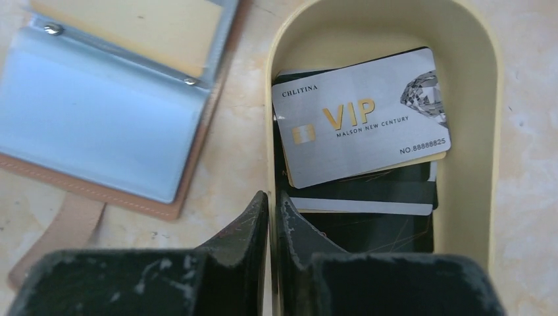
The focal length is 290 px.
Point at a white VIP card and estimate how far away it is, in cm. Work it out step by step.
Location: (361, 115)
Endpoints: (281, 138), (440, 98)
Span in pixels = sqrt((440 - 281)^2 + (138 - 98)^2) = 164 px
Actual span ≈ 8.4 cm
Depth = focal length * actual span / span in pixels = 290 * 8.4 / 164 = 14.9 cm
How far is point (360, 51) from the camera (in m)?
0.15
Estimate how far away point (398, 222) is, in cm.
15.4
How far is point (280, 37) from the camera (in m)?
0.12
